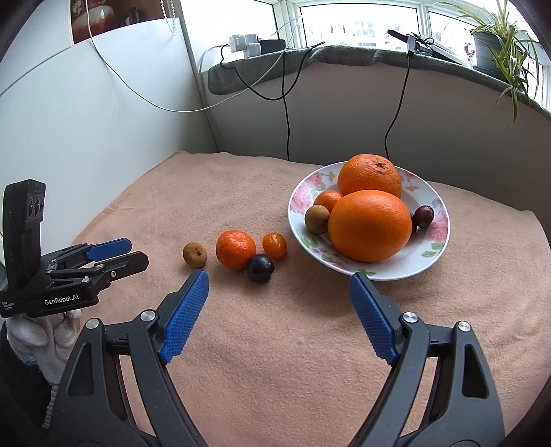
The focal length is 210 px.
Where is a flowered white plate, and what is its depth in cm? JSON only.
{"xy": [435, 248], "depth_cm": 15.2}
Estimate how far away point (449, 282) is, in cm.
14.8
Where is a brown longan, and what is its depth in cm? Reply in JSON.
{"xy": [195, 254], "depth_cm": 21.1}
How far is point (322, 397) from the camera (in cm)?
10.8
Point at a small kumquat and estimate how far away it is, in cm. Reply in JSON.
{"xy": [274, 245], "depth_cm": 20.5}
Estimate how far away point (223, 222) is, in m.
0.268
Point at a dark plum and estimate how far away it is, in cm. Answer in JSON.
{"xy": [261, 268], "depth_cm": 18.4}
